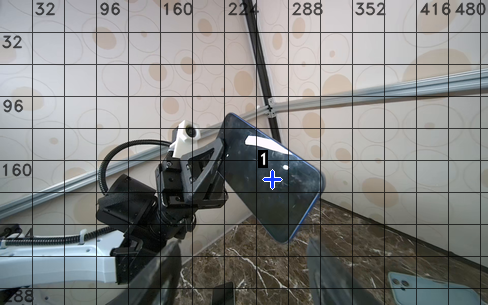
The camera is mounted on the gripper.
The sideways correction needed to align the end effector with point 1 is 0.029 m to the right.
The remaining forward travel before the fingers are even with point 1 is 0.071 m.
